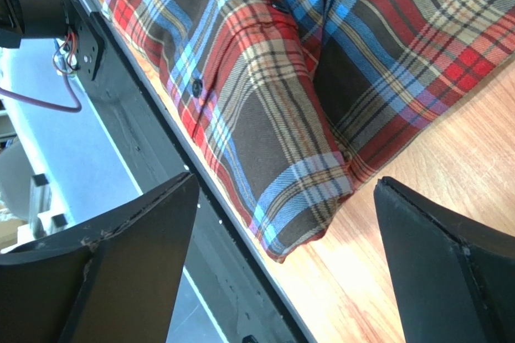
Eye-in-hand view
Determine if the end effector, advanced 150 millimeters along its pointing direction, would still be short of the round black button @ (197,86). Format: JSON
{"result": false}

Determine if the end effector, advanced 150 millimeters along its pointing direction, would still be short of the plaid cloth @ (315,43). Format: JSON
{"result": false}

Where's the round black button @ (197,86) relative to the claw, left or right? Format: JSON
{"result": "left"}

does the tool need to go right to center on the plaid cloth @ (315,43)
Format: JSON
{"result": true}

